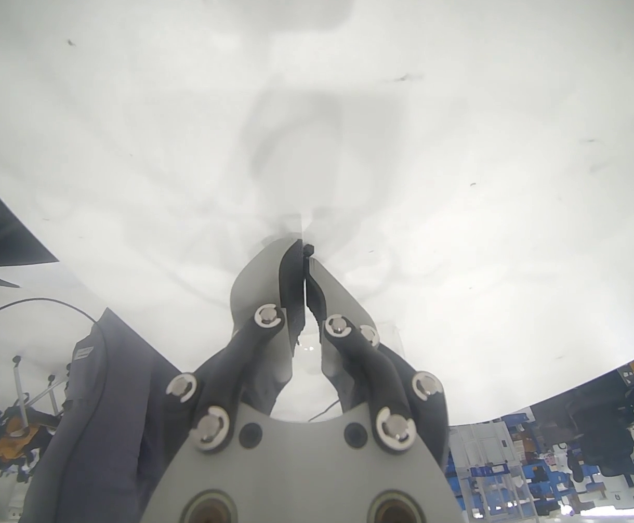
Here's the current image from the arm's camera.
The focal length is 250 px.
[request] Estimate the distance that separates pixel column 418, row 356 and the small black nub @ column 308, row 247. (Unit: mm) Number only.
[reply] 184
[request] Distance to pixel column 418, row 356 exceeds distance to the small black nub @ column 308, row 247 by how much (mm)? Number only.
[reply] 118
[request] For this image, determine the depth of pixel column 250, row 103. (Unit: mm) Number only.
[reply] 74
[request] Taking 60 millimeters as the threshold, is pixel column 191, row 222 beyond it from the camera?
[reply] Yes.
